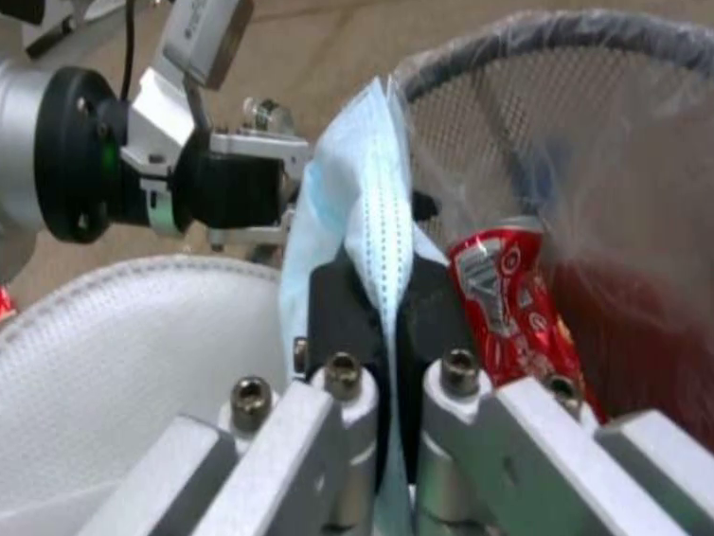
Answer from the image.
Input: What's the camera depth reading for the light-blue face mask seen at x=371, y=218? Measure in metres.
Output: 0.11 m
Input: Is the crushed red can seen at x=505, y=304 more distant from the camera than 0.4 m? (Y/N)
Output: N
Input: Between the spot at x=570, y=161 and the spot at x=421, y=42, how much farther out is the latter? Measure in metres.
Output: 0.85 m
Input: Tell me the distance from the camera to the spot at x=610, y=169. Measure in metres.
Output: 0.18 m
